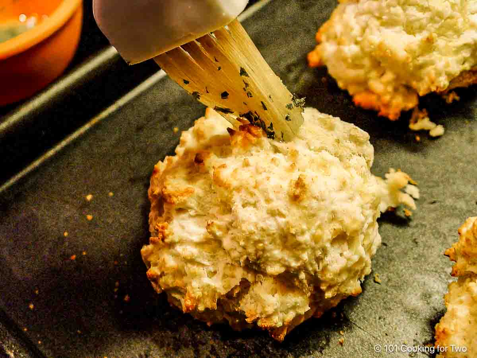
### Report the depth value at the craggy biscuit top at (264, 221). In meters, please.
~0.205 m

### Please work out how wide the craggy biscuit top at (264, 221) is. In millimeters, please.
~69 mm

